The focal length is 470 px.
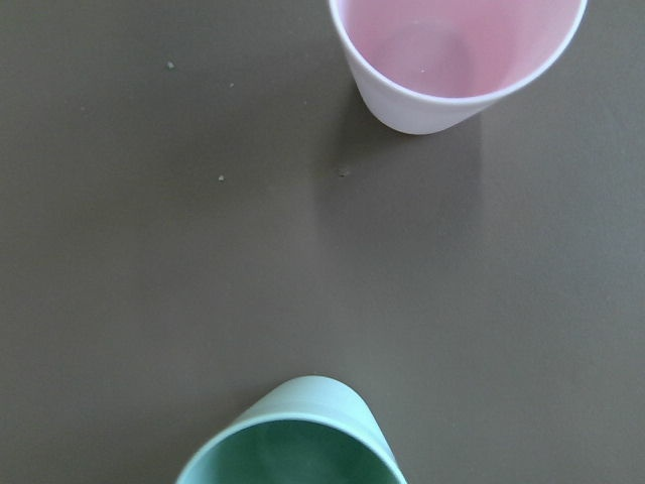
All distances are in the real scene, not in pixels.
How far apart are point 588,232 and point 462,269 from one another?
2.32 inches

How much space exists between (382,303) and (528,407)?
0.081m

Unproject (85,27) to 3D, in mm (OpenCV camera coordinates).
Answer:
(-118, -106, 231)

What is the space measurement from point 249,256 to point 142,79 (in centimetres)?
10.2

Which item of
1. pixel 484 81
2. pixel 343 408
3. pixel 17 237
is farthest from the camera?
pixel 17 237

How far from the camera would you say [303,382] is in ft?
0.678

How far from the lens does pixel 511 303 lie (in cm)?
21.3

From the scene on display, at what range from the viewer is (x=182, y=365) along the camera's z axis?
223 mm

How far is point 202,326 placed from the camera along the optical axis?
223 millimetres

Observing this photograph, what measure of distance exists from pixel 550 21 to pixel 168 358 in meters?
0.208

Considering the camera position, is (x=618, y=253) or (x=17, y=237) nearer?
(x=618, y=253)

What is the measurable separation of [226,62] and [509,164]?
0.143 meters

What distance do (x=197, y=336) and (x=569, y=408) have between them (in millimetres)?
175

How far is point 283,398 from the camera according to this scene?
0.183m

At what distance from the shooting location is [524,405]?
21.2cm

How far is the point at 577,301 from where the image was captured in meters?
0.211

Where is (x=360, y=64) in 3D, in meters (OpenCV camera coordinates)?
(0.011, -0.052, 0.136)

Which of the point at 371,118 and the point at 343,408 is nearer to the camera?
the point at 343,408

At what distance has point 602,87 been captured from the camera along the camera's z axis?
0.212m

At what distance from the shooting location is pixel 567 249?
0.695 feet

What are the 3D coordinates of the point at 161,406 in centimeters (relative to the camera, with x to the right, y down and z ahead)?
(-7.8, 8.0, 22.4)

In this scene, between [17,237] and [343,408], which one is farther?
[17,237]

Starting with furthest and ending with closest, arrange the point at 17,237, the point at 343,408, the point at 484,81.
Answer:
the point at 17,237
the point at 484,81
the point at 343,408
